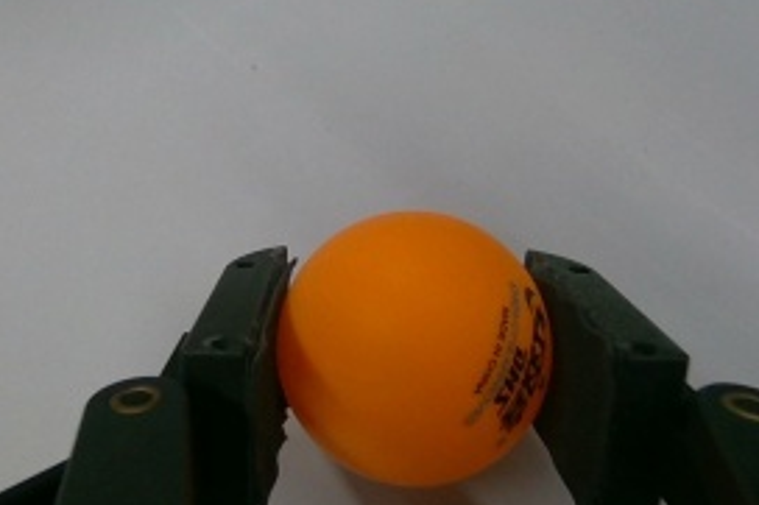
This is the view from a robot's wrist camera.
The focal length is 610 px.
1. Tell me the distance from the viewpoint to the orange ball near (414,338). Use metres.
The orange ball near (414,338) sits about 0.063 metres away.
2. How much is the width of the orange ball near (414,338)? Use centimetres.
Roughly 3.3 centimetres.
